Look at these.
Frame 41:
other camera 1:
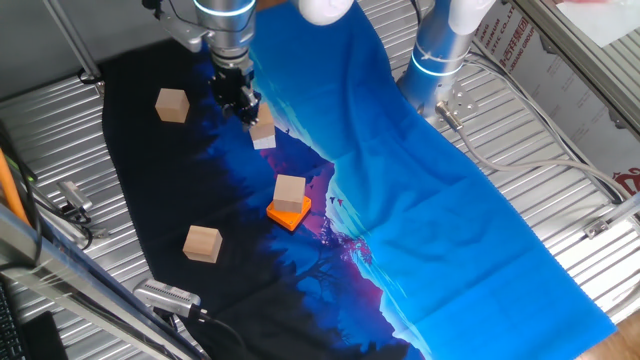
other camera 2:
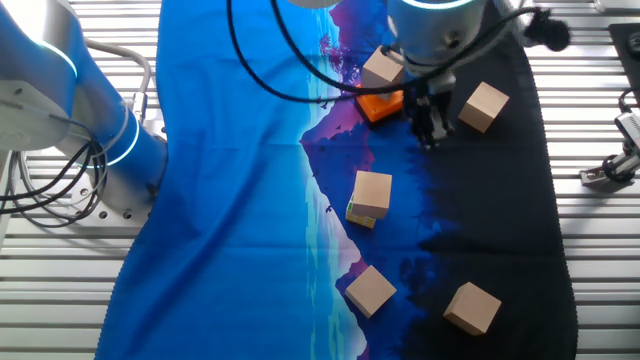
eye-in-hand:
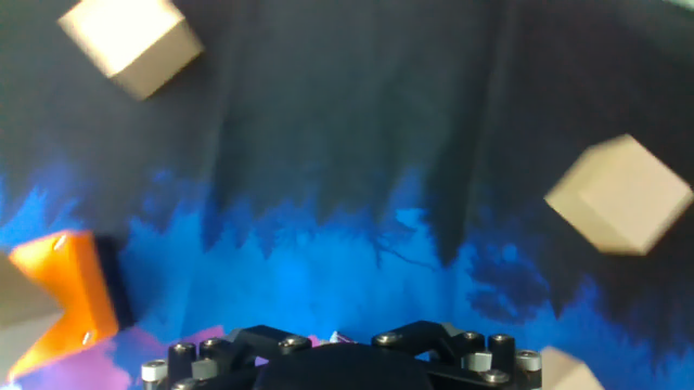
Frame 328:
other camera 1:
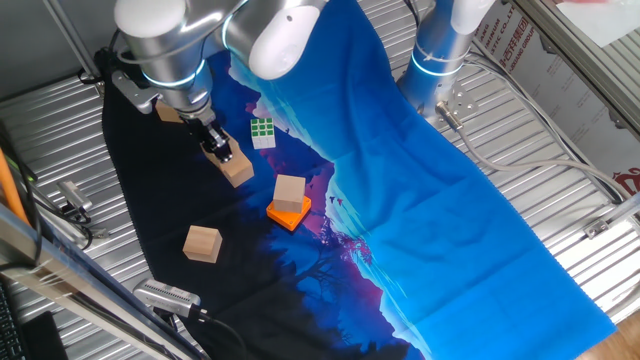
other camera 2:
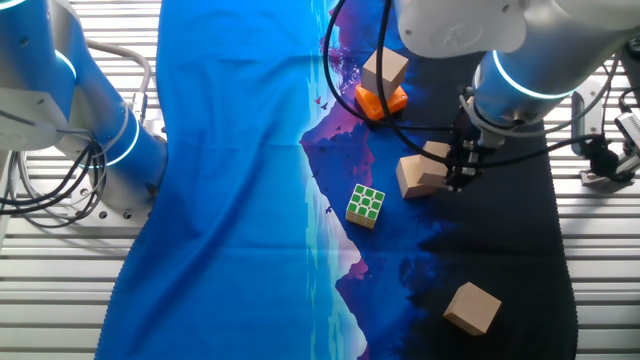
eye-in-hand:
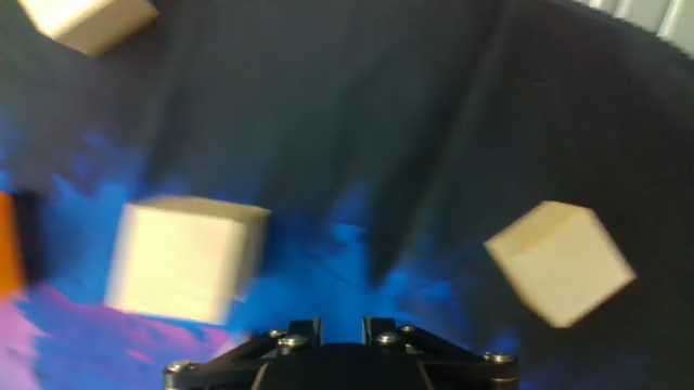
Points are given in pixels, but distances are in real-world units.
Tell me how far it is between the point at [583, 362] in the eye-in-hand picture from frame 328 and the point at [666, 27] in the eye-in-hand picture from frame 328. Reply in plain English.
The point at [666, 27] in the eye-in-hand picture from frame 328 lies at a distance from the point at [583, 362] in the eye-in-hand picture from frame 328 of about 0.230m.
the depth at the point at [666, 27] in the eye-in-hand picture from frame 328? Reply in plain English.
Seen from the camera, the point at [666, 27] in the eye-in-hand picture from frame 328 lies at a depth of 0.330m.
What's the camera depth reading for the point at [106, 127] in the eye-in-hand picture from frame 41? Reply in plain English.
The depth of the point at [106, 127] in the eye-in-hand picture from frame 41 is 0.407m.
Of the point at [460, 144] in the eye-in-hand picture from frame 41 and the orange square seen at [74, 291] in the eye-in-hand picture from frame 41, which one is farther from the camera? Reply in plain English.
When the orange square seen at [74, 291] in the eye-in-hand picture from frame 41 and the point at [460, 144] in the eye-in-hand picture from frame 41 are compared by camera distance, the farther is the point at [460, 144] in the eye-in-hand picture from frame 41.
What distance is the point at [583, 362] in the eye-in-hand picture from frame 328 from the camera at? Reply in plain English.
The range from the camera to the point at [583, 362] in the eye-in-hand picture from frame 328 is 0.324m.
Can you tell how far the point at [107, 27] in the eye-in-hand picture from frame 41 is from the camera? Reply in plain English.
The depth of the point at [107, 27] in the eye-in-hand picture from frame 41 is 0.356m.
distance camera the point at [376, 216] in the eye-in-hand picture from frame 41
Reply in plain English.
The camera depth at the point at [376, 216] in the eye-in-hand picture from frame 41 is 0.405m.
